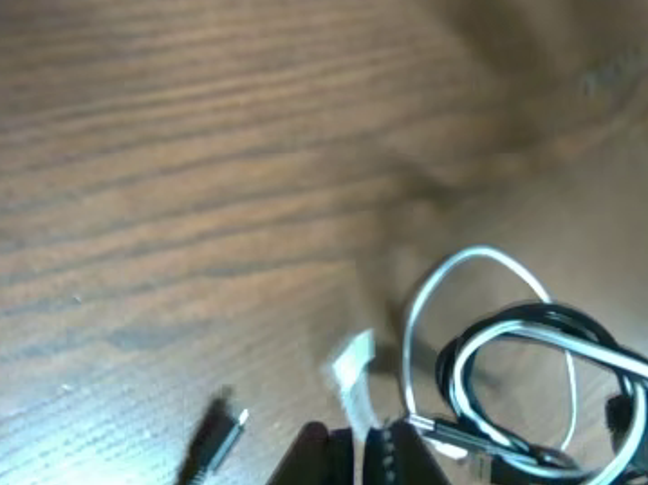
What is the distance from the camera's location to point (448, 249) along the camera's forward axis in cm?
30.3

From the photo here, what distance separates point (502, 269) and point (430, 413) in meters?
0.090

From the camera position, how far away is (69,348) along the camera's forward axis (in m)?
0.211

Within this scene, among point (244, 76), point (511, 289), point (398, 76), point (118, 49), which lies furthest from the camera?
point (511, 289)

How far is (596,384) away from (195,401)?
0.268 m

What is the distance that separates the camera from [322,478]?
74 millimetres

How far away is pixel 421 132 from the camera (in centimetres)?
29.4

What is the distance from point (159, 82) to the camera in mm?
227

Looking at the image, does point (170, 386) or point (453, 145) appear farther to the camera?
point (453, 145)

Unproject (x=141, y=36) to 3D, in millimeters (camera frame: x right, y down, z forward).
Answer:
(-68, -77, 224)

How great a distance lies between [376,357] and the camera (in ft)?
0.916

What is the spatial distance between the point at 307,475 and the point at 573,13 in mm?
367

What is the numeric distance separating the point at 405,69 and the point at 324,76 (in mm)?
48

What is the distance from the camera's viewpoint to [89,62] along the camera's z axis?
0.215 metres

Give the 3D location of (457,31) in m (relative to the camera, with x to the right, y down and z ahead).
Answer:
(0.071, -0.111, 0.306)

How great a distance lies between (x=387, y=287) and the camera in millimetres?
283

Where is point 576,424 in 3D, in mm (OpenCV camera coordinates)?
(161, 116, 360)

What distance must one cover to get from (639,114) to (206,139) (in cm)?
31.4

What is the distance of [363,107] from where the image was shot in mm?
275

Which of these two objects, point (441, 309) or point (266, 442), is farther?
point (441, 309)

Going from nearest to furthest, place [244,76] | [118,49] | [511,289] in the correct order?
1. [118,49]
2. [244,76]
3. [511,289]

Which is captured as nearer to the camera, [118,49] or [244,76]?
[118,49]
